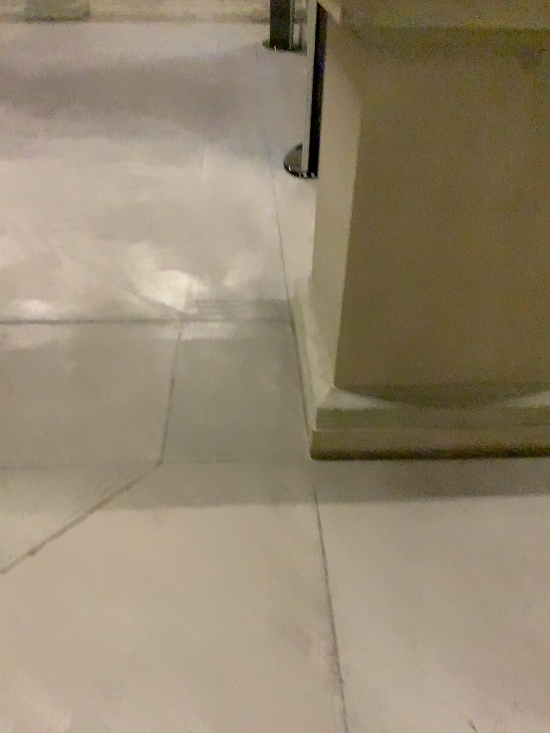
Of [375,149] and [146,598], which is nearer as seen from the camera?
[375,149]

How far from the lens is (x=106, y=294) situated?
2793 mm

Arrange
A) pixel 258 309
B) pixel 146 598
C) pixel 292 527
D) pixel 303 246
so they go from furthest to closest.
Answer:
pixel 303 246
pixel 258 309
pixel 292 527
pixel 146 598

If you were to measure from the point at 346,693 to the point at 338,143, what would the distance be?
144 cm

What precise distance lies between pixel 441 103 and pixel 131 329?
1.59 metres

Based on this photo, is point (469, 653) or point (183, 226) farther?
point (183, 226)

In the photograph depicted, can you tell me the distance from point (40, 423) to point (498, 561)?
1.50 meters

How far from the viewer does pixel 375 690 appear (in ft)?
4.52

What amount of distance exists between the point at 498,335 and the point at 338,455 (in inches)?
24.3

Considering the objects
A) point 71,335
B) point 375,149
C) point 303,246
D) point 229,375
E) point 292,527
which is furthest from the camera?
point 303,246

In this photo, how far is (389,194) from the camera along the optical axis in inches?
59.5

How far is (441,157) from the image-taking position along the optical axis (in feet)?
4.81

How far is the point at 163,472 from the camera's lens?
6.35 ft

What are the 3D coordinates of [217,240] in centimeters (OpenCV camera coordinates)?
(-30, -64, 329)

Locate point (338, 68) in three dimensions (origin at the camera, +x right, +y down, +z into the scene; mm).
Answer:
(173, -782, 1640)

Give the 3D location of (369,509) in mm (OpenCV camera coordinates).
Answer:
(284, 449, 1808)

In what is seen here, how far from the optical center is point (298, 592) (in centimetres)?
158

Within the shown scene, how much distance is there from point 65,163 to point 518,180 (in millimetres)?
3669

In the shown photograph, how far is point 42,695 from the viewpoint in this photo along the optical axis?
1.35 meters

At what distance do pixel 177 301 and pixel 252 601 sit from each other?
5.07ft

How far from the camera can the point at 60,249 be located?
3174 mm

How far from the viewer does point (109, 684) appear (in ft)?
4.51

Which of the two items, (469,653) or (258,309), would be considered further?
(258,309)
